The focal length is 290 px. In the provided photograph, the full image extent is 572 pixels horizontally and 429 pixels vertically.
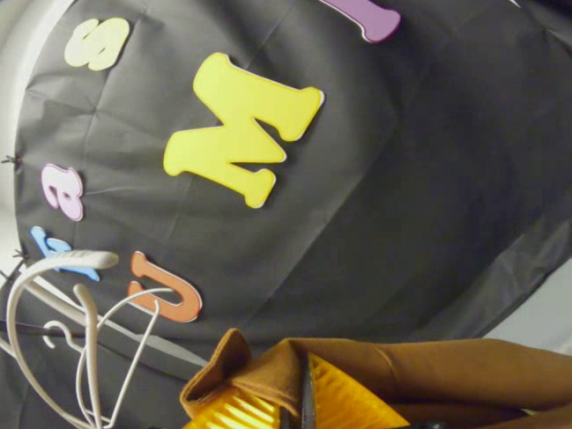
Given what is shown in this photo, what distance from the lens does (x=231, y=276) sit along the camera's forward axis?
2.623ft

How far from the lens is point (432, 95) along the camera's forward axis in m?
0.573

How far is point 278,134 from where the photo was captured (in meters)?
0.622

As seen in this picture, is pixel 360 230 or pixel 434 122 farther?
pixel 360 230

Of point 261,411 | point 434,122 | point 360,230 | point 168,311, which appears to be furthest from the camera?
point 168,311

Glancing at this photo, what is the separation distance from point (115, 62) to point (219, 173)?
0.495m

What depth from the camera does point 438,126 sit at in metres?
0.608

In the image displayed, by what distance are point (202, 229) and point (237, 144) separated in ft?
0.892

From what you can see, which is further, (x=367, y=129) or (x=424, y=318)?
(x=424, y=318)

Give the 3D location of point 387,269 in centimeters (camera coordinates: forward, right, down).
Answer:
(80.1, 30.9, 18.6)

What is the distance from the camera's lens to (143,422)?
73.4 centimetres

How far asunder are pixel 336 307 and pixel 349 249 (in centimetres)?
26.2

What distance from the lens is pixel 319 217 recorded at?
0.710 meters

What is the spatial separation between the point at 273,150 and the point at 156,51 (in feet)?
1.461

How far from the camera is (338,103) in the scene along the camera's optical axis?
1.924 feet

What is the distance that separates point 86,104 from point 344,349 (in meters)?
0.909

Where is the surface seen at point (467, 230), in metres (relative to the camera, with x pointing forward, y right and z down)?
(0.751, 0.566, 0.040)

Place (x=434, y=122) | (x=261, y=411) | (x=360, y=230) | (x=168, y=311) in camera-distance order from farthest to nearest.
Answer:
(x=168, y=311) → (x=360, y=230) → (x=434, y=122) → (x=261, y=411)

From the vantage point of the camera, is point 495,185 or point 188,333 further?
point 188,333

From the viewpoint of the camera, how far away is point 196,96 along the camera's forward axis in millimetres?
598

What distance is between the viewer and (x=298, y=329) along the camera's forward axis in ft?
3.008

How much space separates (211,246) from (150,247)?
0.201m

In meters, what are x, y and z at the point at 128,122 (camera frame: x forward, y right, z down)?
(0.632, -0.415, -0.289)
